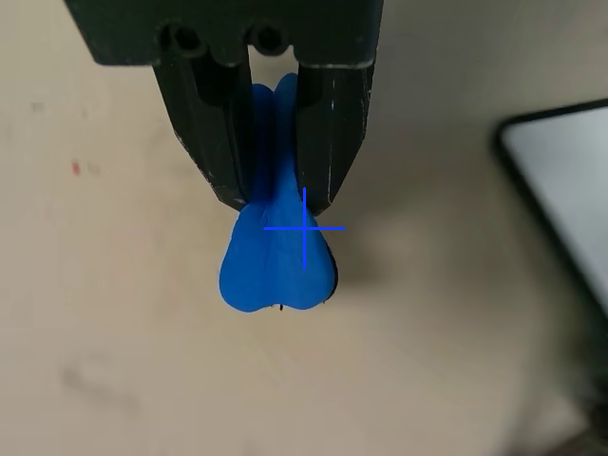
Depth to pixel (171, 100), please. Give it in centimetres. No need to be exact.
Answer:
8
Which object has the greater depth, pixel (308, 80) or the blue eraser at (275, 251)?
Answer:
blue eraser at (275, 251)
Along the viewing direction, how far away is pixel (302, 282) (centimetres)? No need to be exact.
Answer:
11
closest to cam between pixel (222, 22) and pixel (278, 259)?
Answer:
pixel (222, 22)
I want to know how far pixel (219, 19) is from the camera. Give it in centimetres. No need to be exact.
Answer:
6
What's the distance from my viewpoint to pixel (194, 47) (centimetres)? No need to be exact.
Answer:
6
